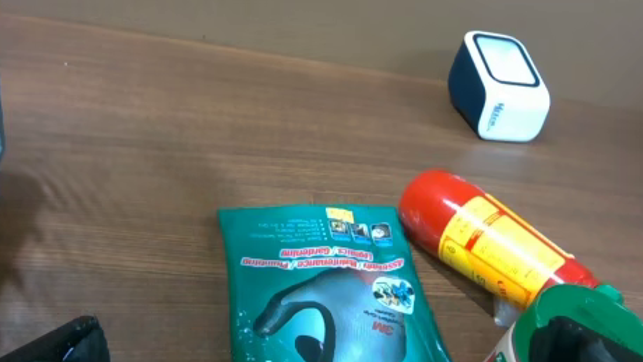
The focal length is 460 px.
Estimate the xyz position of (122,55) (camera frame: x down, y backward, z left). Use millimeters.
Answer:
(-143, -516, 226)

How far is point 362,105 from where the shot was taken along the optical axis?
1.761 ft

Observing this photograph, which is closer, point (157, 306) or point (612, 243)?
point (157, 306)

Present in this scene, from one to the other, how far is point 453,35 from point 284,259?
44.4cm

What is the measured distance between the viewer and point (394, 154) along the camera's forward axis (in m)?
0.466

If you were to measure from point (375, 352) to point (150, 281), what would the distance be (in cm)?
14.6

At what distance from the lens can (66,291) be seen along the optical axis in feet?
0.889

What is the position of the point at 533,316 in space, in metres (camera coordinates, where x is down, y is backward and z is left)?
(0.065, -0.216, -0.102)

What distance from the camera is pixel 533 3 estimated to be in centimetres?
58.8

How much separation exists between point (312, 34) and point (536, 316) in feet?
1.542

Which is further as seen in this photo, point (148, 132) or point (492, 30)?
point (492, 30)

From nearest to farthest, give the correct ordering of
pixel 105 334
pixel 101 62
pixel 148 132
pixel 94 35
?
pixel 105 334
pixel 148 132
pixel 101 62
pixel 94 35

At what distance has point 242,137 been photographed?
43.5cm

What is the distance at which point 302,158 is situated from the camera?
1.401 ft

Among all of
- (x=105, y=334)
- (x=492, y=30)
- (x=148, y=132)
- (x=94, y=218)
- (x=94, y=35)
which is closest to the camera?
(x=105, y=334)

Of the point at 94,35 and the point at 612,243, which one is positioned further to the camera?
the point at 94,35

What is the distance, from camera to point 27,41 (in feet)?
1.648

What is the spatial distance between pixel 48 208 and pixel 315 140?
238 mm

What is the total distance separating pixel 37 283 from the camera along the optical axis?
27.2cm

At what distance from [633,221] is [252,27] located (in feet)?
1.605

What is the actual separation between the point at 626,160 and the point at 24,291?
0.642 meters

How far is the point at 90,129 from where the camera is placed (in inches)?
15.69

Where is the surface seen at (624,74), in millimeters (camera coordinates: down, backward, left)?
(-159, -663, -452)
